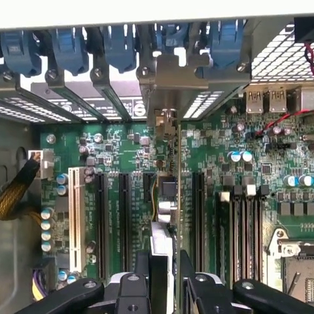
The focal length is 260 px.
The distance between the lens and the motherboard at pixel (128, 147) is 22 centimetres.
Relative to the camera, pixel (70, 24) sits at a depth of 7 centimetres.
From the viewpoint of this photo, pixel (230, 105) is 22 centimetres away.
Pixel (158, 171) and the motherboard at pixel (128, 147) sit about 3 centimetres from each other.
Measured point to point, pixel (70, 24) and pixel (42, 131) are 17 centimetres apart.
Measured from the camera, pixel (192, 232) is 22 centimetres away.
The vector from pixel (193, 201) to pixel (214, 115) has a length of 7 centimetres.
